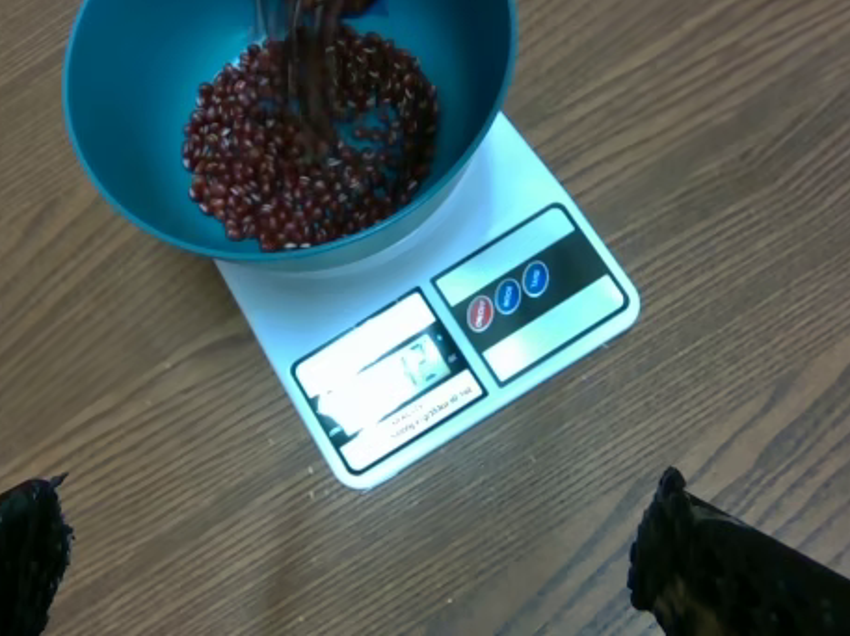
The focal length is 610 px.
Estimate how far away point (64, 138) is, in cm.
34.5
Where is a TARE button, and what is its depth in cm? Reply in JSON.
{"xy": [534, 276], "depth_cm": 26.4}
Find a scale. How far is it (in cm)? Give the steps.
Location: (410, 337)
Opposite edges: (281, 382), (581, 214)
Size in pixels = √((581 − 281)² + (382 − 214)²) = 344 px
True size ≈ 15.2 cm
Distance from the camera = focal length × true size / size in pixels = 610 × 15.2 / 344 = 27.0 cm
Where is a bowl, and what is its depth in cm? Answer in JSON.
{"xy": [166, 19], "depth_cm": 26.2}
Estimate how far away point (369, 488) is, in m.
0.26
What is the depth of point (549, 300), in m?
0.26
